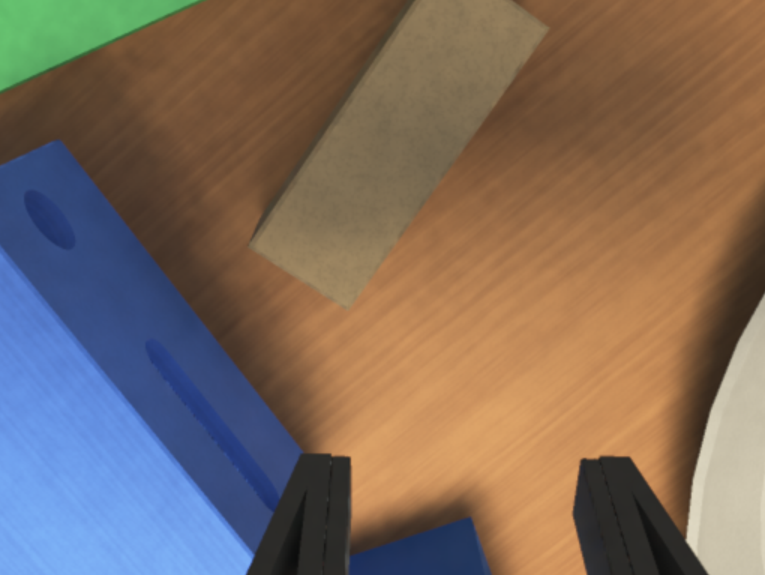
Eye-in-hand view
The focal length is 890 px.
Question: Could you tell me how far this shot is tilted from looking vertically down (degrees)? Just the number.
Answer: 18

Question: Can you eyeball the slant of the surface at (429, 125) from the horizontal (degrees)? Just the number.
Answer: 0

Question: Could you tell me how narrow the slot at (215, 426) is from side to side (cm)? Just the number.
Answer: 1

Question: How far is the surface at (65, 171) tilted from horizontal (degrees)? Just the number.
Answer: 90

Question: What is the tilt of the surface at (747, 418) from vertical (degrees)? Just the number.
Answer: 59

